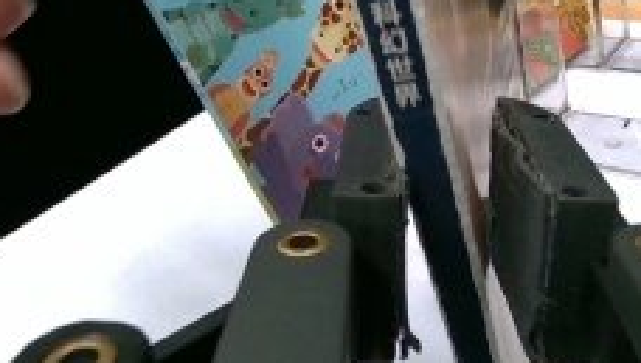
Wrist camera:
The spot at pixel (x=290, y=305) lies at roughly 63 mm from the camera.
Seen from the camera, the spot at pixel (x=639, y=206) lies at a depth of 280 mm.
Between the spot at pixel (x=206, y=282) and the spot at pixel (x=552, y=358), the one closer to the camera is the spot at pixel (x=552, y=358).
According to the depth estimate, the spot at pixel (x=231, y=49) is 278 mm from the camera.
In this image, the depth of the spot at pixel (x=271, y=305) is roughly 63 mm.
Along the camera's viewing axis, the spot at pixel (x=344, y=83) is 310 mm out.
